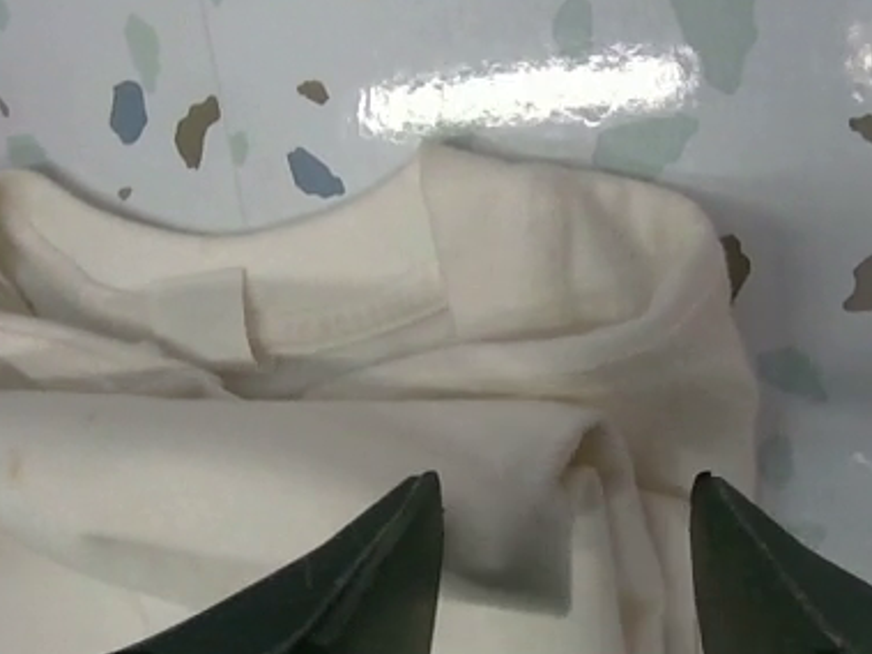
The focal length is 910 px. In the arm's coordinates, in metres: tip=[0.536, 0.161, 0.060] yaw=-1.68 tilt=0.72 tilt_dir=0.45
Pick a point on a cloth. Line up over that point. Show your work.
Cloth: pixel (164, 411)
Going straight down, the gripper lands at: (564, 498)
Error right in the image ≈ -0.088 m
Error up in the image ≈ 0.004 m
Image right, in the arm's axes = (cos(yaw), sin(yaw)) = (cos(-1.68), sin(-1.68)) = (-0.109, -0.994)
Image up, in the arm's axes = (-sin(yaw), cos(yaw)) = (0.994, -0.109)
Move = error right × image right + error up × image up = -0.088 × (-0.109, -0.994) + 0.004 × (0.994, -0.109) = (0.014, 0.087) m
Goal = tip + move = (0.536, 0.161) + (0.014, 0.087) = (0.550, 0.248) m
Length of the move = √(0.014² + 0.087²) = 0.088 m
Lined up already (within 0.02 m)? 0.088 ≥ 0.02, so no
